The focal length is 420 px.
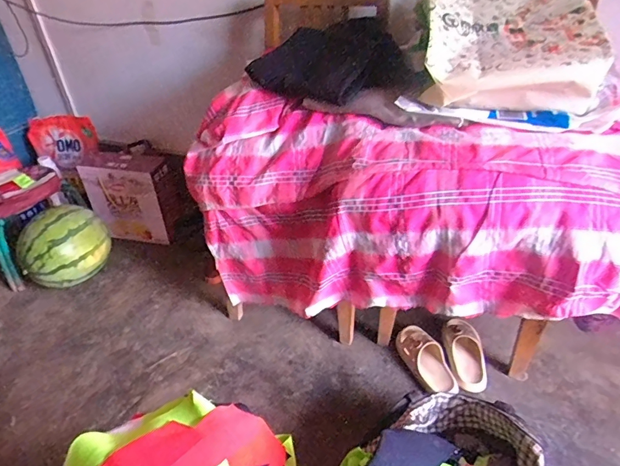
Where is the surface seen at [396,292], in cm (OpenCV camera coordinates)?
(18.4, 12.6, 90.4)

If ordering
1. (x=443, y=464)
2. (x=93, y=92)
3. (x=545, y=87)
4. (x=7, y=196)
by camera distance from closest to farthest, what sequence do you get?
1. (x=443, y=464)
2. (x=545, y=87)
3. (x=7, y=196)
4. (x=93, y=92)

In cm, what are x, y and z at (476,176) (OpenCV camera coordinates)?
(30.3, -10.3, 76.2)

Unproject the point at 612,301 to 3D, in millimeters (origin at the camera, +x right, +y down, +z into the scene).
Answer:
(540, 123, 754)

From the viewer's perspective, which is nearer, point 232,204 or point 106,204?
point 232,204

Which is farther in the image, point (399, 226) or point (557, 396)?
point (557, 396)

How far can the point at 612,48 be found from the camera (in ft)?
2.457

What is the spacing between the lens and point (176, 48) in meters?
1.410

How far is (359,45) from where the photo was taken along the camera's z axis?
36.28 inches

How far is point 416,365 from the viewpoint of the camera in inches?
43.68

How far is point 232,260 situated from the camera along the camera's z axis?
1.114 m

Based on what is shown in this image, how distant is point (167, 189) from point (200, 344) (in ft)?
1.830

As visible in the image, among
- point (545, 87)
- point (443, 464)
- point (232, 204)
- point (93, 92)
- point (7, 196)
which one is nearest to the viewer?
point (443, 464)

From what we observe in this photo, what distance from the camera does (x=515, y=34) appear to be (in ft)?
2.675

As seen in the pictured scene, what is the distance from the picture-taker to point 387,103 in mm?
861

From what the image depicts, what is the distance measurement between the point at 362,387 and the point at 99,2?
1.458 m

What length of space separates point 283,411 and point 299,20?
3.360ft

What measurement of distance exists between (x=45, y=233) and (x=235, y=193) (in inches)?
26.27

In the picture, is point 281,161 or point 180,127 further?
point 180,127

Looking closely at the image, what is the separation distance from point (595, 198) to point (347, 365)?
28.11 inches

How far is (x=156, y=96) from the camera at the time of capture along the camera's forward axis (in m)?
1.574

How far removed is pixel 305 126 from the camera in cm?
92.3

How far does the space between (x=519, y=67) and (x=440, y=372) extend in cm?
73.7
